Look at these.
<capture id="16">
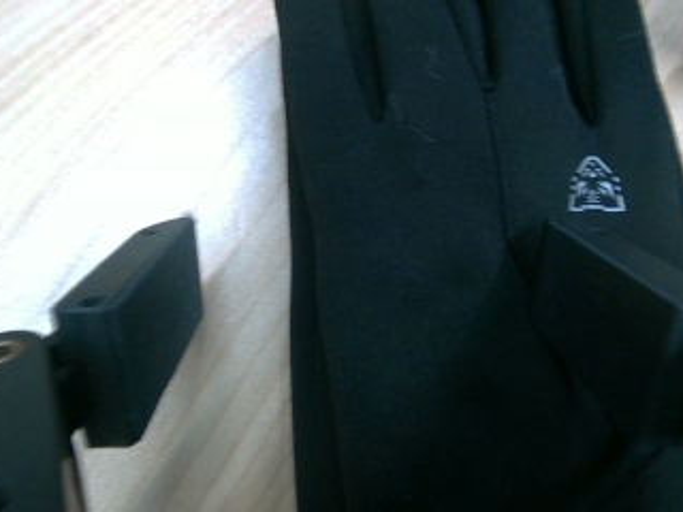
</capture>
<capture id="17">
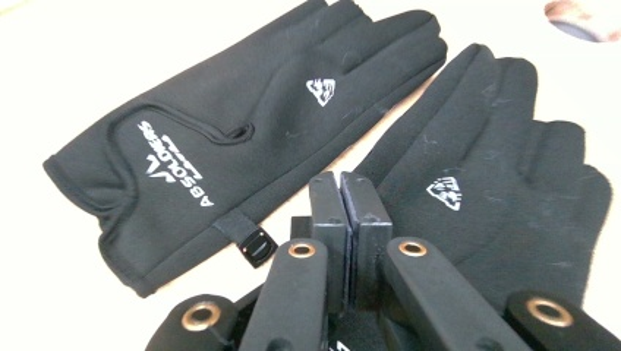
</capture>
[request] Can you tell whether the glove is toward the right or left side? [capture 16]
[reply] right
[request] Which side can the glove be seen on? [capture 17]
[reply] left
